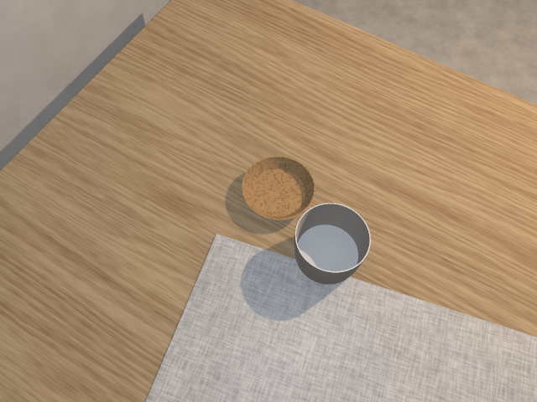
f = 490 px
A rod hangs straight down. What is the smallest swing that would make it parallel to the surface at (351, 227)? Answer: 5°
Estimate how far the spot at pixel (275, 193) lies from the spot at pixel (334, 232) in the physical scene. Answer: 3 inches
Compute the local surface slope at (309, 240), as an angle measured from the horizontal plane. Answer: 0°
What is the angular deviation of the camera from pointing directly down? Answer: 27°
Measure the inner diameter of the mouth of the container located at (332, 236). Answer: 3 inches
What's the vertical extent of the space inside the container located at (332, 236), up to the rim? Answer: 2 inches
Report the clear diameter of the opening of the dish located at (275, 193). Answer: 3 inches
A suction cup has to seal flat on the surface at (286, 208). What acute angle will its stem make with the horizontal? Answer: 89°
